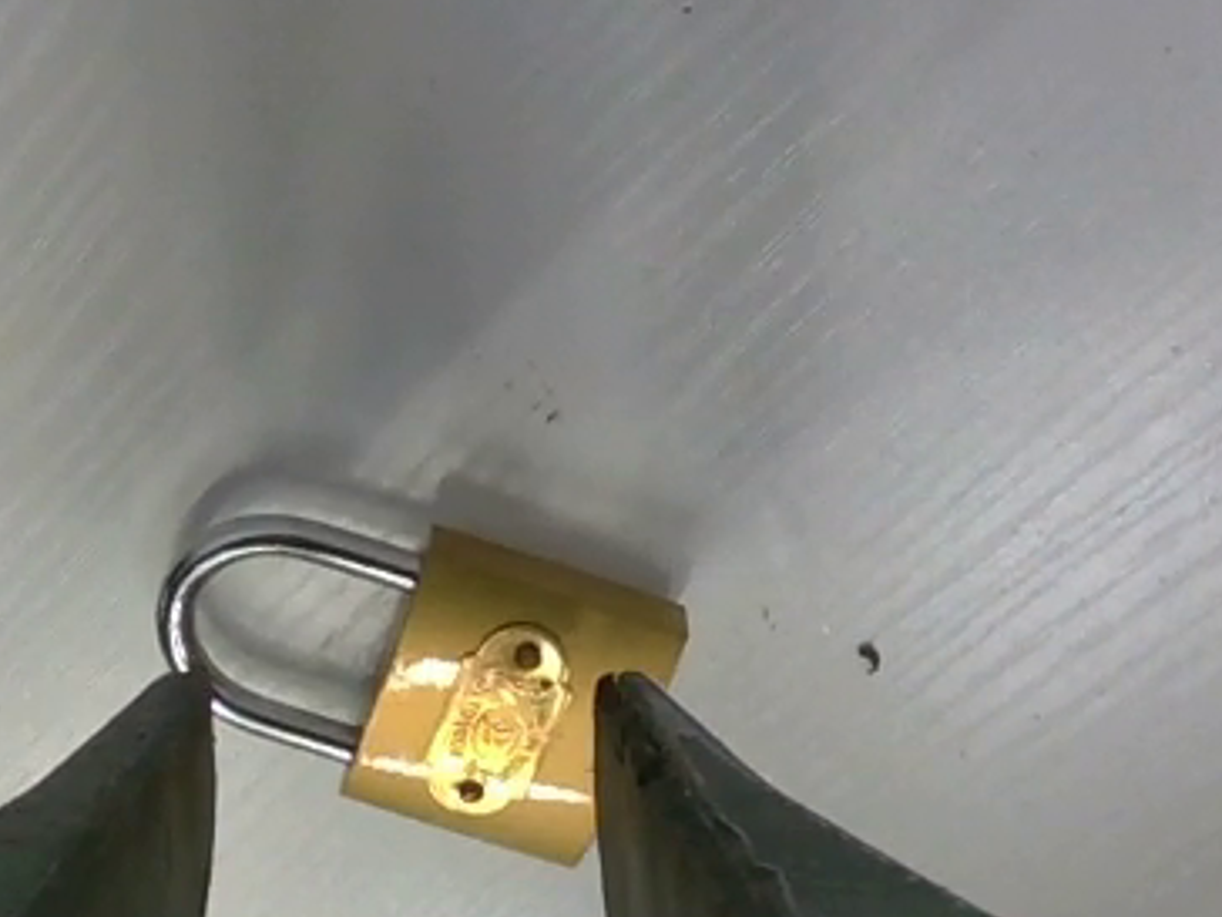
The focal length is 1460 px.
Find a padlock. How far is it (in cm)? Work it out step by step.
Pixel: (468, 750)
Opposite edges: (362, 800), (451, 532)
Size in pixels = sqrt((451 - 362)**2 + (800 - 532)**2) = 282 px
Physical size ~ 3.5 cm
Depth = focal length * physical size / size in pixels = 1460 * 3.5 / 282 = 18.1 cm
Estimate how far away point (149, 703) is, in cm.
12.9
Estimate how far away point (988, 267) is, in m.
0.148
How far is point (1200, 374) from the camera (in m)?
0.151
